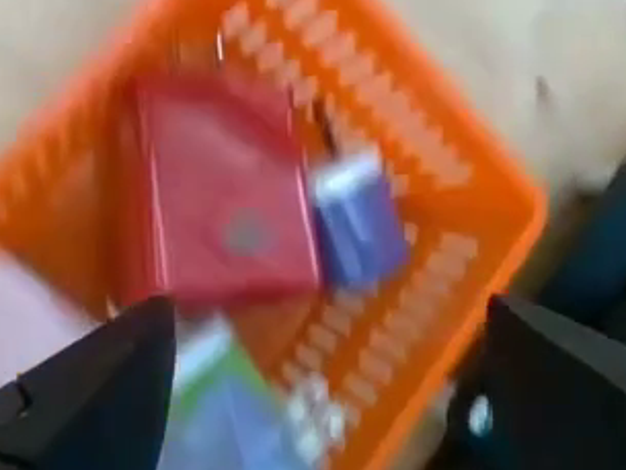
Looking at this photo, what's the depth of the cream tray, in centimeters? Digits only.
not in frame
I need to know: is the small lavender block over 40 centimeters from the camera?
no
